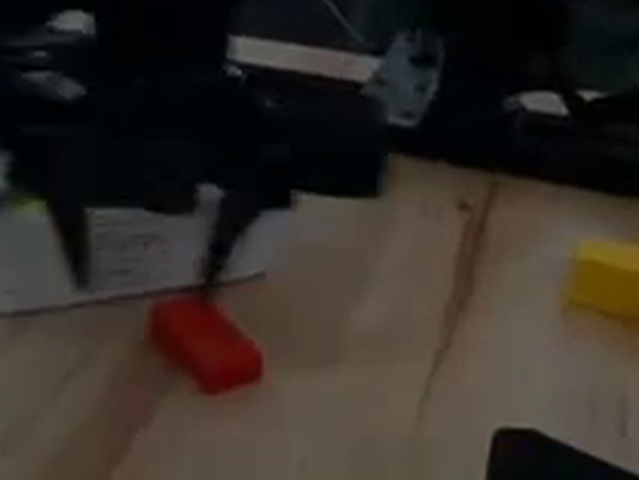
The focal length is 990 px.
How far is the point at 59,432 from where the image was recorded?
433mm

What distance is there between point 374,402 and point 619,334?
152 mm

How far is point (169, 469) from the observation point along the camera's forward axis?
420 mm

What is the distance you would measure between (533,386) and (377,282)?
110 millimetres

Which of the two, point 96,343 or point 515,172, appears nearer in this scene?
point 96,343

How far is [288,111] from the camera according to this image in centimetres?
40.9

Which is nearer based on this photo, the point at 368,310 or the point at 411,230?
the point at 368,310

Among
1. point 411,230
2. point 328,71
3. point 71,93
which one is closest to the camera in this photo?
point 71,93

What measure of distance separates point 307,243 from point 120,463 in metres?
0.222

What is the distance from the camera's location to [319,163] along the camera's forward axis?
0.403 meters

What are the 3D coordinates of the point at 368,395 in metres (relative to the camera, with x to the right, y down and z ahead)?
(0.022, 0.075, 0.482)

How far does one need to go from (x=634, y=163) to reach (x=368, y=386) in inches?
11.63

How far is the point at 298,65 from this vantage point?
0.858m

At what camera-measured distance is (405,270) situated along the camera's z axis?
58.7 centimetres

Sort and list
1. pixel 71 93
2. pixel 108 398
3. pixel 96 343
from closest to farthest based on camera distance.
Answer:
pixel 71 93 < pixel 108 398 < pixel 96 343

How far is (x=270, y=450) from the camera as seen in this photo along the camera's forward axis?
1.444ft

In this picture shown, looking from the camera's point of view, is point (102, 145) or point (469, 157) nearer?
point (102, 145)

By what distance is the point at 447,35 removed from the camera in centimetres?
70.7

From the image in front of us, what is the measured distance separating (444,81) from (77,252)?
0.400 m

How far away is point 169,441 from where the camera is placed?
436mm

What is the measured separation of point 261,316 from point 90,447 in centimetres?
13.6

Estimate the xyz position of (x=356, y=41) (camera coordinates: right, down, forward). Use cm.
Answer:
(9.9, -61.0, 317.4)

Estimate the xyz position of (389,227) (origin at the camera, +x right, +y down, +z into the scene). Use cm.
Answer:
(4.1, -0.7, 63.0)
